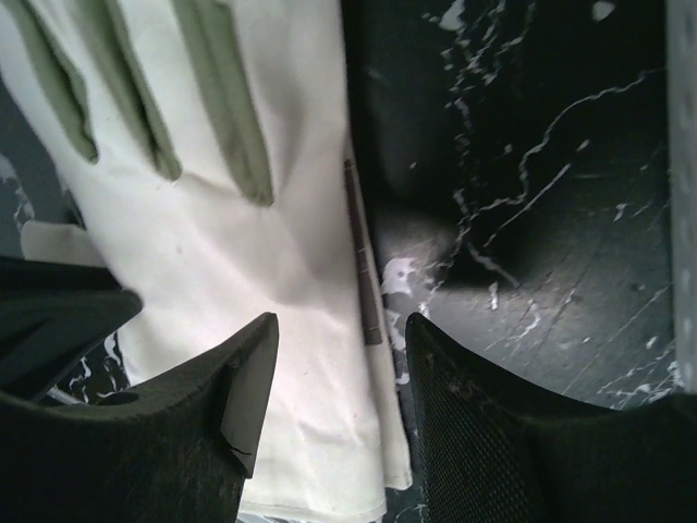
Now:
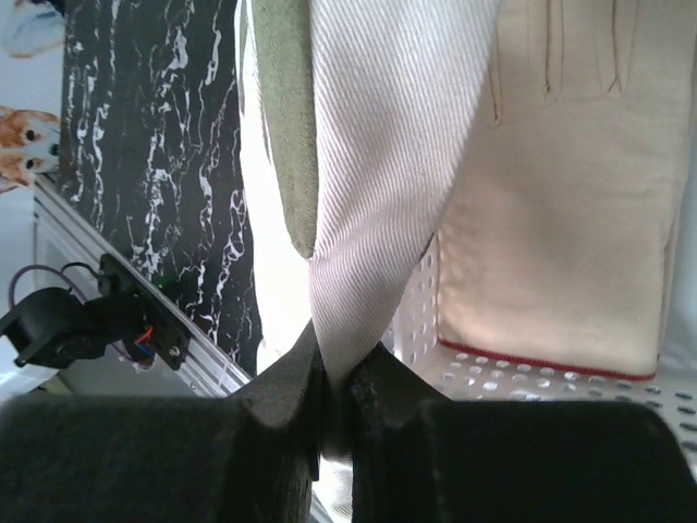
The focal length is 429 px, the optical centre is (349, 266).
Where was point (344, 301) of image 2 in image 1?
moved
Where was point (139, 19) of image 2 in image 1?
out of view
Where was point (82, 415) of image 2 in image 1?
on the gripper
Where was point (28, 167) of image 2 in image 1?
out of view
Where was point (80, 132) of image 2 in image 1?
out of view
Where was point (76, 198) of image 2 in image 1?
out of view
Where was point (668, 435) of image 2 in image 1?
on the gripper
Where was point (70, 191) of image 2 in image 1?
out of view
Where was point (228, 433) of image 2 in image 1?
on the gripper
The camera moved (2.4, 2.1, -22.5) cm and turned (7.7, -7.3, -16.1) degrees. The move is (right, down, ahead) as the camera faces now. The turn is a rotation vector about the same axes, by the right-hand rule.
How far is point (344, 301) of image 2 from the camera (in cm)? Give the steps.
In image 1: it moved, so can't triangulate
Depth: about 9.3 cm
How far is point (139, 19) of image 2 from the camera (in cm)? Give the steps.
In image 1: out of view, so can't triangulate
Depth: about 47.1 cm
